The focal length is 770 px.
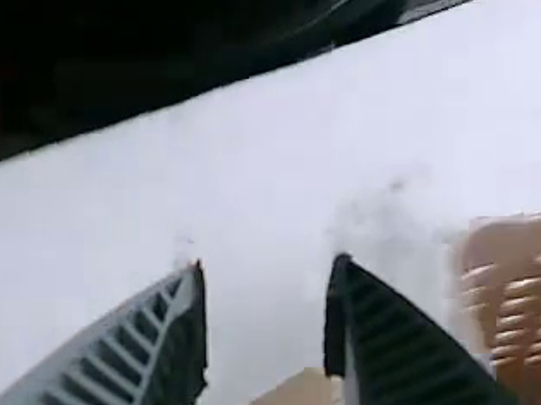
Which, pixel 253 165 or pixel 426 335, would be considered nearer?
pixel 426 335

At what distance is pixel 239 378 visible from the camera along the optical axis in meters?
0.362

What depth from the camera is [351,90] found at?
42.9 cm

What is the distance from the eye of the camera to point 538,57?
0.423 meters

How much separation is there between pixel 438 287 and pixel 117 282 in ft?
0.514

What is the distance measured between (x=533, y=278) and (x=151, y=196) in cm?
22.1

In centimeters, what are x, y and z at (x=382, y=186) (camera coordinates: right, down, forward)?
(5.7, -0.8, 39.8)

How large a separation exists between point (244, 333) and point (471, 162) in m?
0.144

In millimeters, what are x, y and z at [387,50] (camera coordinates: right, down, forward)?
(67, -87, 438)

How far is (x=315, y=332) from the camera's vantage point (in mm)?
368

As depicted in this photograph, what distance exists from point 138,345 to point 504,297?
17.4 cm

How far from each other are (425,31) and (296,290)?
0.171 meters

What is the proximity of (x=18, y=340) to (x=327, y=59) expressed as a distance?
8.79 inches

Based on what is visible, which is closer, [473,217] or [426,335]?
[426,335]

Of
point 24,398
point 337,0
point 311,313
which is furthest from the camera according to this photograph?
point 337,0

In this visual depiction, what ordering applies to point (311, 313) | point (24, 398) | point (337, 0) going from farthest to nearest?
point (337, 0) → point (311, 313) → point (24, 398)

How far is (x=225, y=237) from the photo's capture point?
1.298 ft

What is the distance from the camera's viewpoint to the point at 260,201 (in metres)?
0.403

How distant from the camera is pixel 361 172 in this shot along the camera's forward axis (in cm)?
40.3

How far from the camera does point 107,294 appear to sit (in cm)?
38.9

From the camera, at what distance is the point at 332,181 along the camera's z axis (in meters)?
0.403

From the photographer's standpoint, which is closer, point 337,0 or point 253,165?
point 253,165

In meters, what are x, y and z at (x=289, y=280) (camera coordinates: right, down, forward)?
(0.009, 0.038, 0.381)
